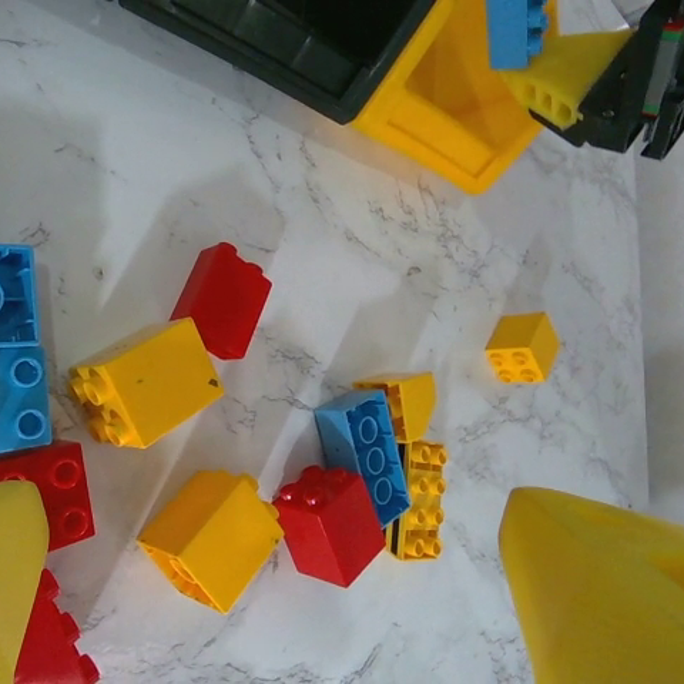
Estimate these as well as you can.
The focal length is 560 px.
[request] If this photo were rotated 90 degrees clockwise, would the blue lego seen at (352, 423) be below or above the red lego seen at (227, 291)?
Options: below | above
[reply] below
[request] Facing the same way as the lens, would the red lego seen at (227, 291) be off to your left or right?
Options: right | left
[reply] left
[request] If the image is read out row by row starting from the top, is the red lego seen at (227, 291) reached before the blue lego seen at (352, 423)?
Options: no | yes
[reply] yes
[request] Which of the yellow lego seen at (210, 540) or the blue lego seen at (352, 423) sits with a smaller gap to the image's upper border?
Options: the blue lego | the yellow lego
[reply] the blue lego
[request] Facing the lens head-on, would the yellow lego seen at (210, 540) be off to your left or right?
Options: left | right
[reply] right
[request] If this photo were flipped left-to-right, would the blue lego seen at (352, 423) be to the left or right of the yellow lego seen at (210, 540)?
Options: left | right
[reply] left
